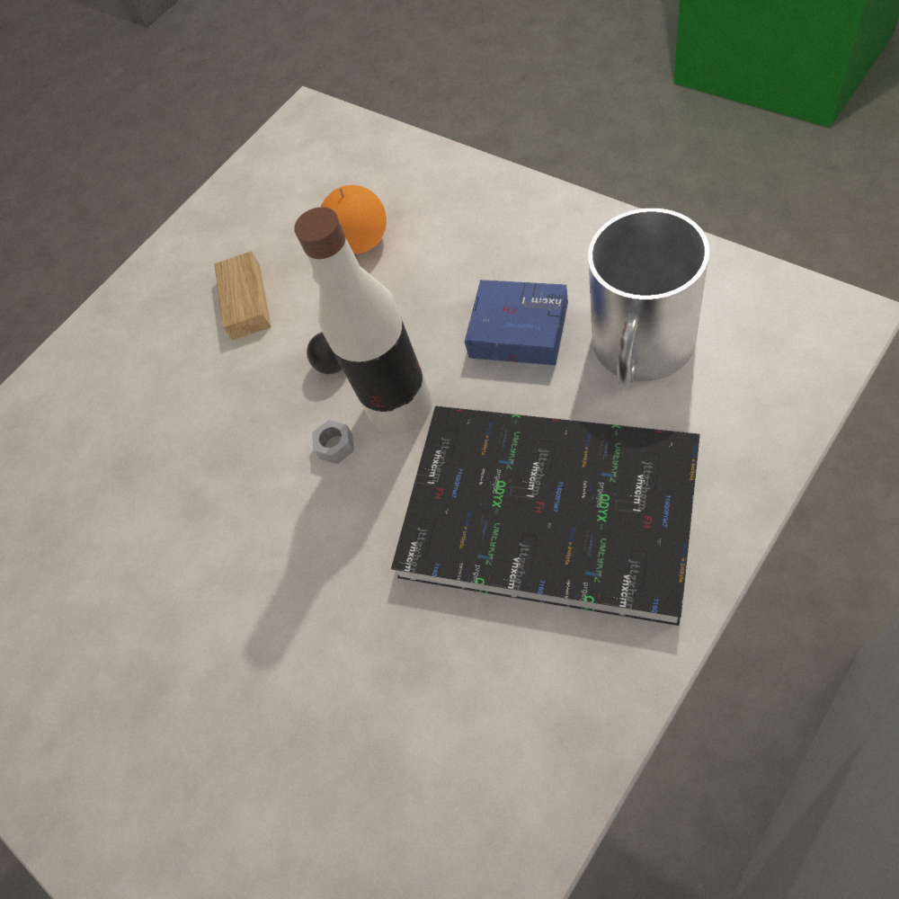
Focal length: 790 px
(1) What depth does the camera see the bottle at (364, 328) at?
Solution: 22.8 inches
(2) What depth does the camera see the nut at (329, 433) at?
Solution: 27.9 inches
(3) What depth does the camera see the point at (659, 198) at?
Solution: 73.9 inches
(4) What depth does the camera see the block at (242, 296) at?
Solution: 31.1 inches
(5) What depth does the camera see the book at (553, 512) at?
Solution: 24.3 inches
